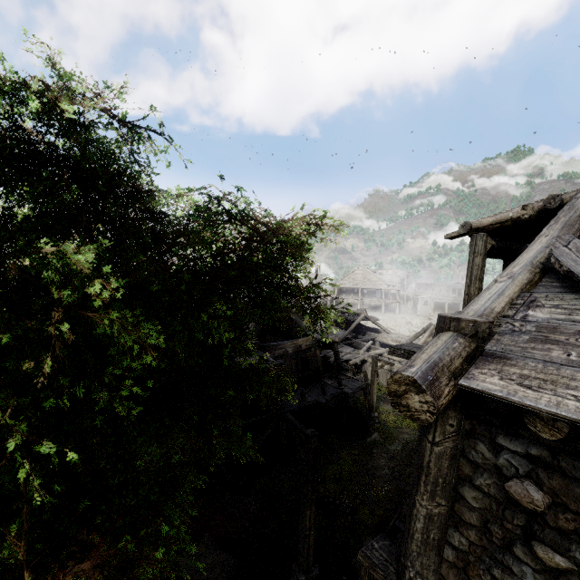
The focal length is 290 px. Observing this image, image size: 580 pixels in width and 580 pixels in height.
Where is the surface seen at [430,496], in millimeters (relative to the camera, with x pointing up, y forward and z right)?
(-2340, 3291, 1599)

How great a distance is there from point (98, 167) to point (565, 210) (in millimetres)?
8204

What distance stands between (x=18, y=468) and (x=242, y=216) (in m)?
5.65

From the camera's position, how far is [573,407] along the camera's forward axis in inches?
84.2

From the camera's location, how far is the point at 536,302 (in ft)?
11.1

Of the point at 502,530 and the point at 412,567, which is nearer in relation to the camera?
the point at 502,530

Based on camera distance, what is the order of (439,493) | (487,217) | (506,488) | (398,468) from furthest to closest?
(398,468)
(487,217)
(439,493)
(506,488)

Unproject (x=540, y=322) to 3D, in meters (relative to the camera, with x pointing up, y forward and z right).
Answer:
(-0.34, 3.06, 2.65)

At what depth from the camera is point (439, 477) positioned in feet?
10.6

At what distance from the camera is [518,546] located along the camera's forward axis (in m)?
2.74

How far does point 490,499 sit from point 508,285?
97.3 inches

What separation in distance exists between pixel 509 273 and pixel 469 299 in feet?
14.0

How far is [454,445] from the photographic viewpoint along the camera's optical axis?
10.5 ft

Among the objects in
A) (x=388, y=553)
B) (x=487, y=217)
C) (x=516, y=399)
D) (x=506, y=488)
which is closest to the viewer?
(x=516, y=399)

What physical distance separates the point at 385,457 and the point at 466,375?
14.7 meters

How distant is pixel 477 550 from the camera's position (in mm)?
3006

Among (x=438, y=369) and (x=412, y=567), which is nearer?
(x=438, y=369)

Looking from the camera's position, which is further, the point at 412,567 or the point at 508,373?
the point at 412,567

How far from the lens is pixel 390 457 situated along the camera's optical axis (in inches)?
584

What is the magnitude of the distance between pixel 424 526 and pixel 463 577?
0.51 m

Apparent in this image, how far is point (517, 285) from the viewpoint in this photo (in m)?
3.76

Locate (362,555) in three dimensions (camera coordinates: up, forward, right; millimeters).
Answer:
(-3669, 4000, 994)

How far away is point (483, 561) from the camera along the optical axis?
2953 mm
